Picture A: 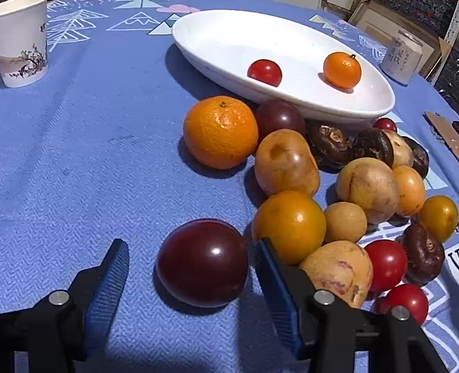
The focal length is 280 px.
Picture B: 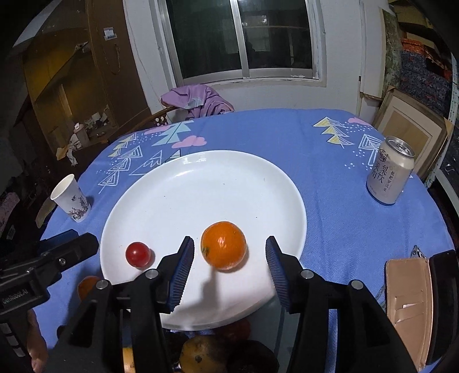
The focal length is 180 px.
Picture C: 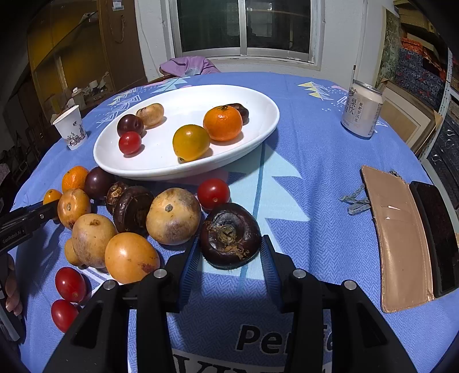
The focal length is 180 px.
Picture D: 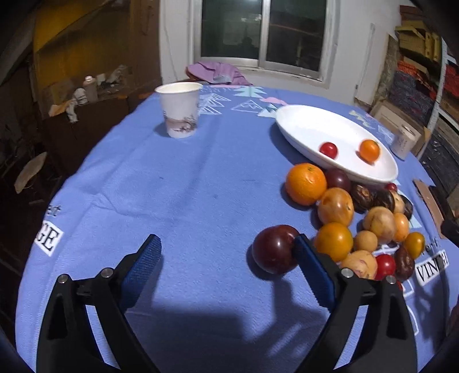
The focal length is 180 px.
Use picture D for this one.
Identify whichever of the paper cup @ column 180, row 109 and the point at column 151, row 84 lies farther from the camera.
Between the paper cup @ column 180, row 109 and the point at column 151, row 84, the object deeper in the scene is the point at column 151, row 84.
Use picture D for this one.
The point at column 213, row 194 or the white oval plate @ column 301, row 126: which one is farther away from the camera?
For the point at column 213, row 194 versus the white oval plate @ column 301, row 126, the deeper object is the white oval plate @ column 301, row 126.
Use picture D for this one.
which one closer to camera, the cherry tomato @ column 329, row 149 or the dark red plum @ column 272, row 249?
Of the two, the cherry tomato @ column 329, row 149 and the dark red plum @ column 272, row 249, the one nearest the camera is the dark red plum.
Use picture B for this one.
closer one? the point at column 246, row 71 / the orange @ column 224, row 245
The nearer to the camera, of the point at column 246, row 71 and the orange @ column 224, row 245, is the orange @ column 224, row 245.
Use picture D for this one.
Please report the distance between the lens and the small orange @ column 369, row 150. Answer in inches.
The camera sees the small orange @ column 369, row 150 at a depth of 9.2 inches.
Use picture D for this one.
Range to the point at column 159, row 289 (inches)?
The camera depth at the point at column 159, row 289 is 4.5 inches.
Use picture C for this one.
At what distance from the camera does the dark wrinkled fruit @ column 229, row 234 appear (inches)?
Looking through the camera, the dark wrinkled fruit @ column 229, row 234 is about 4.5 inches away.
